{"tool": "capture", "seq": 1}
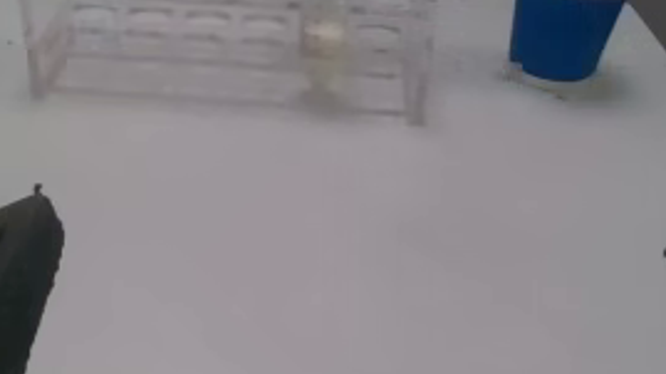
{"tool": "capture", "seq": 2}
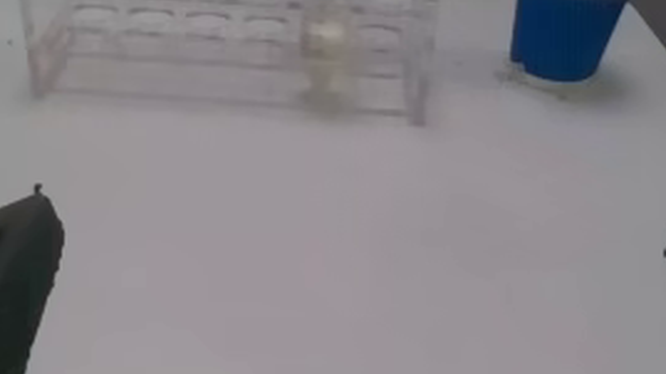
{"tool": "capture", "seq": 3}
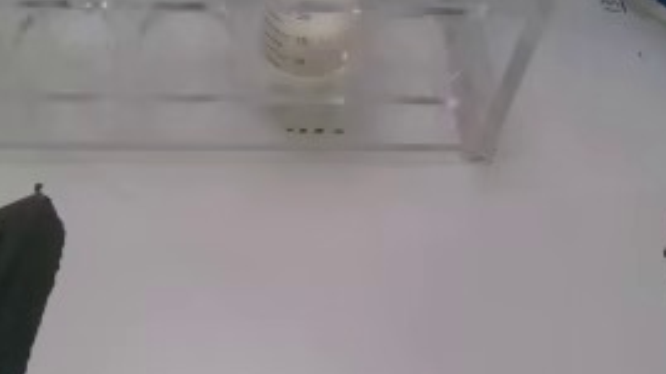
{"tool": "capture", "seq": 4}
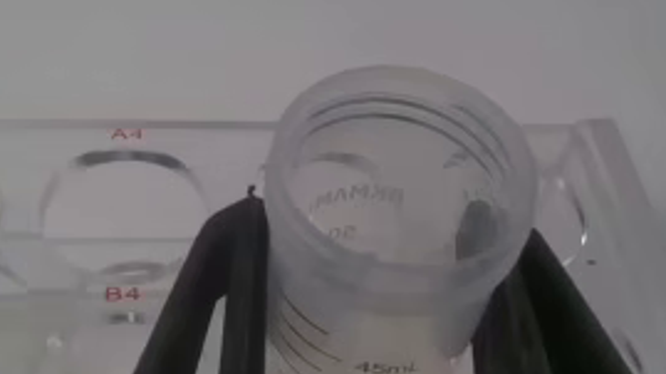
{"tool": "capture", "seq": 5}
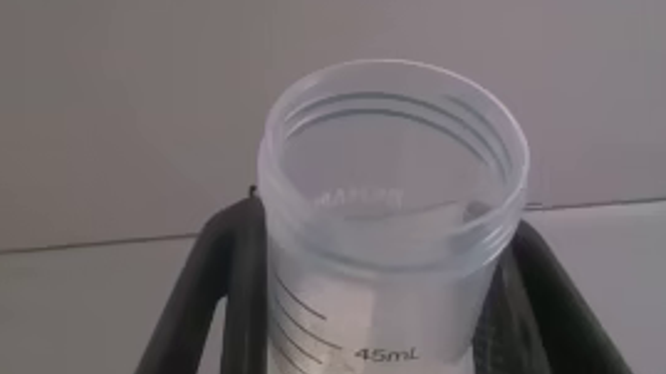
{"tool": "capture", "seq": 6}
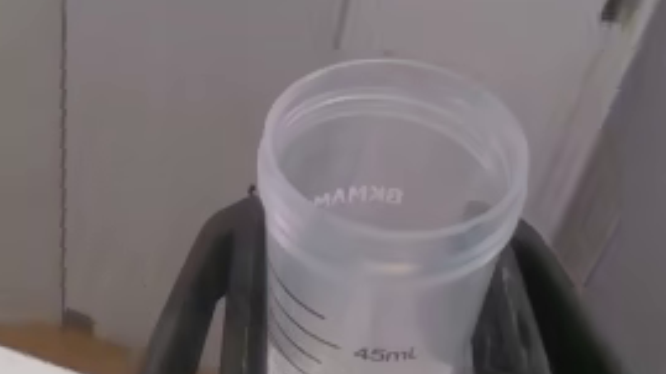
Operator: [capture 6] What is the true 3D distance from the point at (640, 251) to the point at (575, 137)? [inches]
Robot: 11.9 inches
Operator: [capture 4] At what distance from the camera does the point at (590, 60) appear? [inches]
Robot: 11.7 inches
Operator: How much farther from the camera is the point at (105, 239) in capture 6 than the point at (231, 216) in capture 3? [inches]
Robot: 43.2 inches
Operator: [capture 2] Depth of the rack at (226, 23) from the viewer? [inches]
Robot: 20.3 inches
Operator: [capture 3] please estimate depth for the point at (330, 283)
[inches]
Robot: 9.5 inches
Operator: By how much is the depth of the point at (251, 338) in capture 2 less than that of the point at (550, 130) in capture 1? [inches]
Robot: 6.6 inches
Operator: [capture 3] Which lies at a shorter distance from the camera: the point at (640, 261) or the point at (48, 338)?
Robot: The point at (48, 338)
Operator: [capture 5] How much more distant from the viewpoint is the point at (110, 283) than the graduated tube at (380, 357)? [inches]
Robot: 40.3 inches
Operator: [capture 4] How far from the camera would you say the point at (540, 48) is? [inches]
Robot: 11.7 inches
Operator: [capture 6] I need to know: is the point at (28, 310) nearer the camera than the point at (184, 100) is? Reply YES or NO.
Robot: NO
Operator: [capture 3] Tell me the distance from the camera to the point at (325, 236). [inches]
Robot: 9.9 inches
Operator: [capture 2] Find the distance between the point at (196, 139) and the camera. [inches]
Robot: 18.1 inches
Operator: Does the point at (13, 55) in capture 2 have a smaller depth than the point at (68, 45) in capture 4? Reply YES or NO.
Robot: NO
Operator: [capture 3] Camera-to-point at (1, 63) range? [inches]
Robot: 10.2 inches
